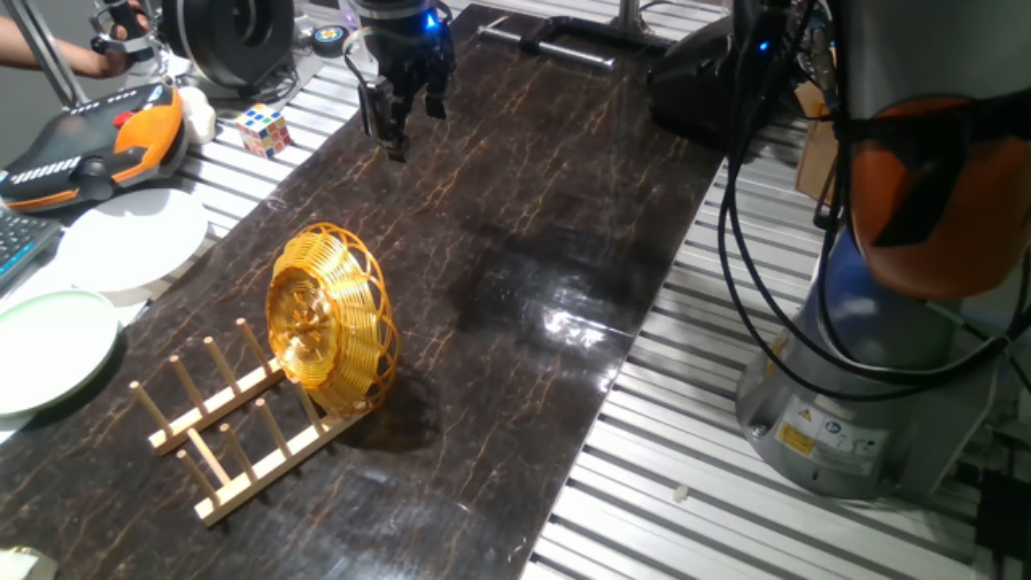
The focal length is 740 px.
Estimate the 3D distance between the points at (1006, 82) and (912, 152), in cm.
6.1
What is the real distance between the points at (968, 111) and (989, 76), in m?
0.022
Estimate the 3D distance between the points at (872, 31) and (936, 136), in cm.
7.7
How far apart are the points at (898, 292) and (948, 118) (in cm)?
12.2
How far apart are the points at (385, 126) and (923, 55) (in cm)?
47.8
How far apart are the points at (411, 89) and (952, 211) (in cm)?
50.2
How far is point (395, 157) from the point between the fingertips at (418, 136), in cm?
5.6
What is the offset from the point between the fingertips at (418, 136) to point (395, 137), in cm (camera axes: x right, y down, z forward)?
-1.6, 1.3, -5.5
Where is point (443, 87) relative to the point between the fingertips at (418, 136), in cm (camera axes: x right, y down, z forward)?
2.9, -5.5, 0.2
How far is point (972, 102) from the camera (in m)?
0.444
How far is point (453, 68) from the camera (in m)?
0.826
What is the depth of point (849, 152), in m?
0.513
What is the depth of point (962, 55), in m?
0.438
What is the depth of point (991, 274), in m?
0.475
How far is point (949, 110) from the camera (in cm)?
45.0
